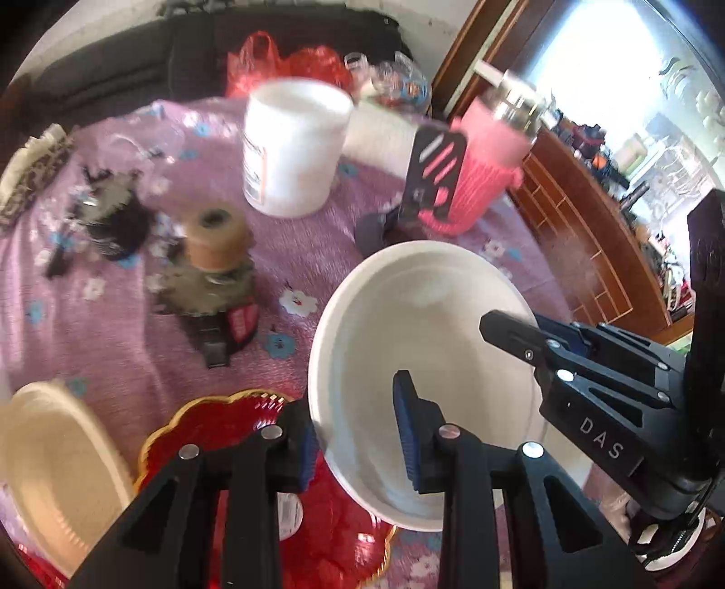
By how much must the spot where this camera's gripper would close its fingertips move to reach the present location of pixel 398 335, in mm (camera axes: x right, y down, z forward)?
(20, -20, 13)

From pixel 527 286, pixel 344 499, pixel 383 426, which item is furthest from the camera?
pixel 527 286

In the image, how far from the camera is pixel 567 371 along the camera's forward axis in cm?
8.6

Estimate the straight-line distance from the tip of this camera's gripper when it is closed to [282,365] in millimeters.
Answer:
74

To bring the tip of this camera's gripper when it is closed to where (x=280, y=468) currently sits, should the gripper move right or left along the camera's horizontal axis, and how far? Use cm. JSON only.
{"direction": "left", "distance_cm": 2.2}

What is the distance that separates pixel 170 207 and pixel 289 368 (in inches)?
7.43

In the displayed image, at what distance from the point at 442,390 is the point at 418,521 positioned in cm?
7.9

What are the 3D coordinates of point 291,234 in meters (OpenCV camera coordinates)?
(-0.060, -0.061, 0.231)

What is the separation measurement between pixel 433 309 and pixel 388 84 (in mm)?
968

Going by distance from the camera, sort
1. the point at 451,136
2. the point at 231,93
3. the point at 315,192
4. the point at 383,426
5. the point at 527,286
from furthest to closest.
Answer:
the point at 231,93, the point at 527,286, the point at 315,192, the point at 451,136, the point at 383,426

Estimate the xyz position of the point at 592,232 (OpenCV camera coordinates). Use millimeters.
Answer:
(699, -222, 602)

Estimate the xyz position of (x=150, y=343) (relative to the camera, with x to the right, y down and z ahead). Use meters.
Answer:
(-0.151, 0.027, 0.157)

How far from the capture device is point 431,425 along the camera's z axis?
81 millimetres

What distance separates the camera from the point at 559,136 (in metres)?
0.62

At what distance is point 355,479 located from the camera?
87 mm

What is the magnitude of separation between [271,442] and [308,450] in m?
0.01

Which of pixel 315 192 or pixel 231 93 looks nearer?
pixel 315 192

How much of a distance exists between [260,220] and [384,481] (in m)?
0.22

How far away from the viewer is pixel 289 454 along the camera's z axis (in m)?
0.07

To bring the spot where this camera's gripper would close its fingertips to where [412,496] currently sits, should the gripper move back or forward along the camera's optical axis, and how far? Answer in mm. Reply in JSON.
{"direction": "back", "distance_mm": 30}

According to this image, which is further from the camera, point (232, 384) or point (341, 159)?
point (341, 159)

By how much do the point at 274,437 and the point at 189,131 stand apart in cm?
36.5

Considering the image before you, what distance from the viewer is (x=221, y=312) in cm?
13.7

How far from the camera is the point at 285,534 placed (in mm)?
134

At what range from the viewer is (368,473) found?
0.10m

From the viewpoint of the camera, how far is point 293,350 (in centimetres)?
18.9

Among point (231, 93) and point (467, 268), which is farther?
point (231, 93)
